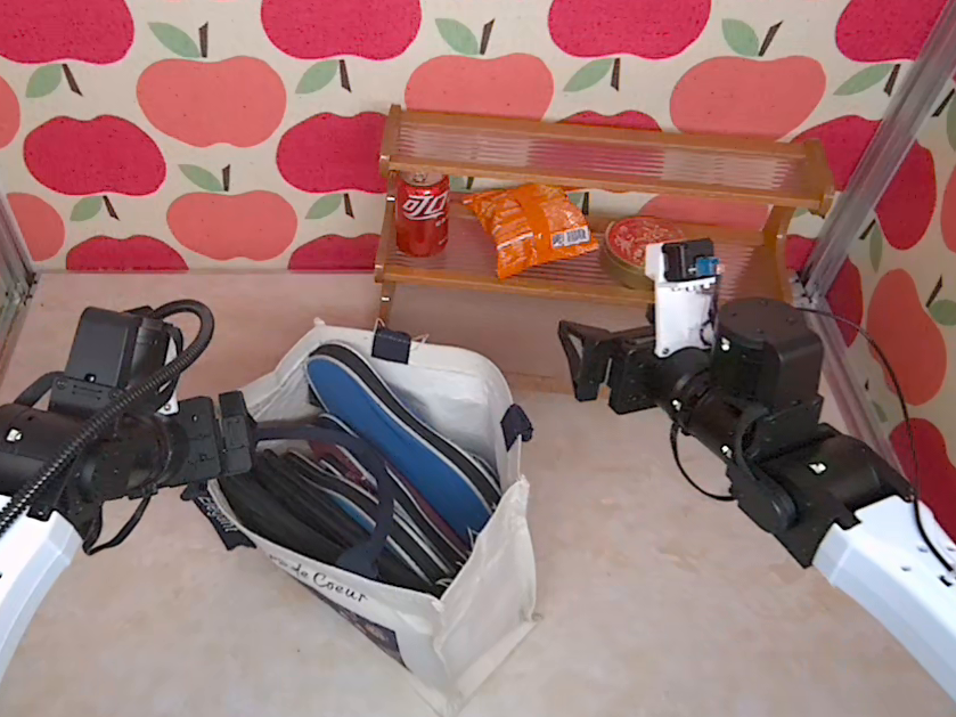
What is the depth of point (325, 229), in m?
1.219
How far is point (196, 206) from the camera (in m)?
1.179
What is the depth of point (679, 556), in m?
0.946
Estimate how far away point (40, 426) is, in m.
0.495
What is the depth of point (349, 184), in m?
1.168
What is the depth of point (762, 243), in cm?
105.0
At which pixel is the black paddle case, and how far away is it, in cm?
(307, 512), 78.9 cm
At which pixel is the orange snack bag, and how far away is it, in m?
(530, 227), 1.006 m
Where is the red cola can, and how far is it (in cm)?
(422, 196), 96.0 cm
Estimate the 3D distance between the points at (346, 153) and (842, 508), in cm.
75.5
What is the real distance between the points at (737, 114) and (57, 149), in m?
0.890
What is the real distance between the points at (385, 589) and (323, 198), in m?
0.658
